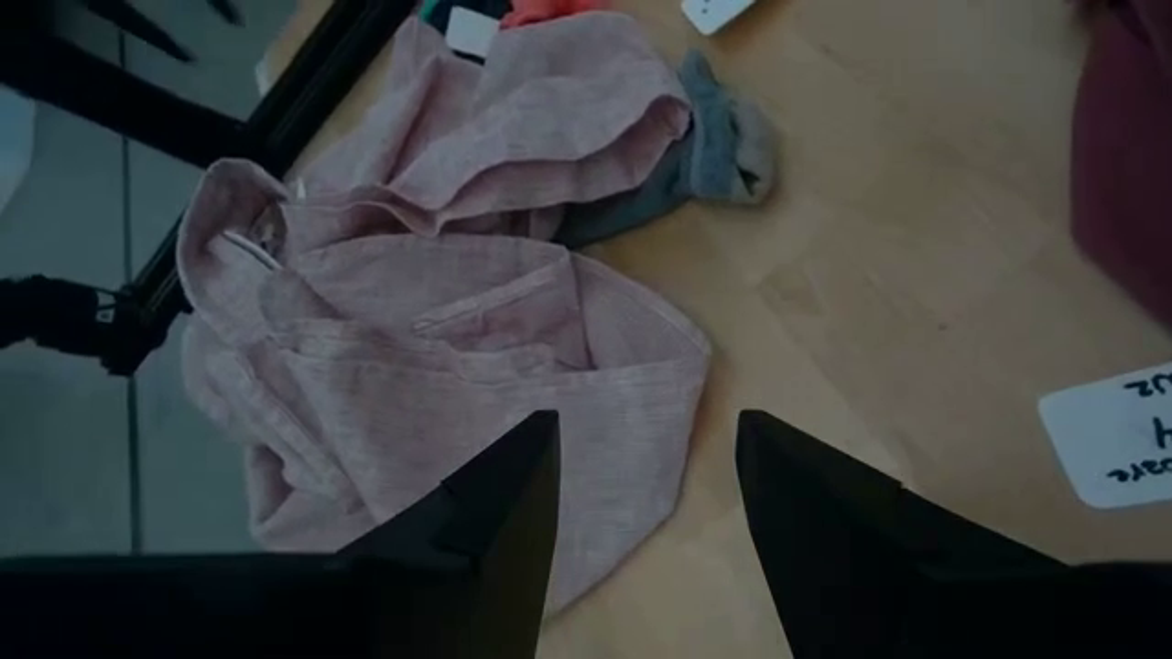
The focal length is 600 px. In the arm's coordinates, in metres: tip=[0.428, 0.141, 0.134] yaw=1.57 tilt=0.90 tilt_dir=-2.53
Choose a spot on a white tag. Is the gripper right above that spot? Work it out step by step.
White tag: at (1117, 431)
Spot straight below the gripper: (837, 484)
Error right in the image ≈ 0.080 m
Error up in the image ≈ 0.012 m
Image right, in the arm's axes = (cos(yaw), sin(yaw)) = (cos(1.57), sin(1.57)) = (0.001, 1.000)
Image up, in the arm's axes = (-sin(yaw), cos(yaw)) = (-1.000, 0.001)
Move = error right × image right + error up × image up = 0.080 × (0.001, 1.000) + 0.012 × (-1.000, 0.001) = (-0.012, 0.080) m
New position = tip + move = (0.428, 0.141) + (-0.012, 0.080) = (0.416, 0.221) m
Length of the move = √((-0.012)² + 0.080²) = 0.081 m
Lined up (within 0.02 m)? 0.081 ≥ 0.02, so no
